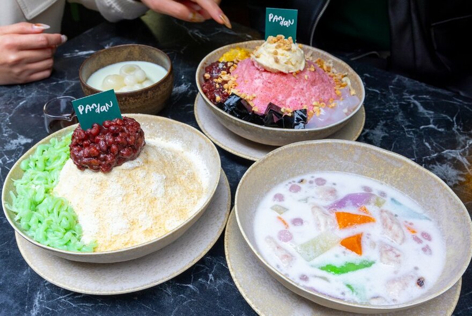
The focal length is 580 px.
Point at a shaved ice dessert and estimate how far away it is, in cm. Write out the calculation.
Location: (106, 188)
Edge pixels: (6, 204), (204, 175)
Apparent size = √((204 − 6)² + (204 − 175)²) = 200 px
Real size ≈ 18.3 cm
Depth = focal length × real size / apparent size = 580 × 18.3 / 200 = 53.1 cm
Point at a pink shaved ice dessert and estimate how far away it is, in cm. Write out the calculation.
Location: (279, 87)
Edge pixels: (204, 75), (359, 100)
Apparent size = √((359 − 204)² + (100 − 75)²) = 157 px
Real size ≈ 18.2 cm
Depth = focal length × real size / apparent size = 580 × 18.2 / 157 = 67.2 cm
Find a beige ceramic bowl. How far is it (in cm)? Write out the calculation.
Location: (272, 132)
Edge pixels: (203, 98), (359, 106)
Apparent size = √((359 − 203)² + (106 − 98)²) = 156 px
Real size ≈ 16.6 cm
Depth = focal length × real size / apparent size = 580 × 16.6 / 156 = 61.7 cm
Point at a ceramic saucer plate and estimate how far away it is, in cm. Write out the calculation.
Location: (138, 266)
Edge pixels: (49, 281), (221, 231)
Apparent size = √((221 − 49)² + (281 − 231)²) = 179 px
Real size ≈ 15.6 cm
Depth = focal length × real size / apparent size = 580 × 15.6 / 179 = 50.5 cm
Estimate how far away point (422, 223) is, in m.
0.520
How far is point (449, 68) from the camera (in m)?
0.815
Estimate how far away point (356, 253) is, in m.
0.492
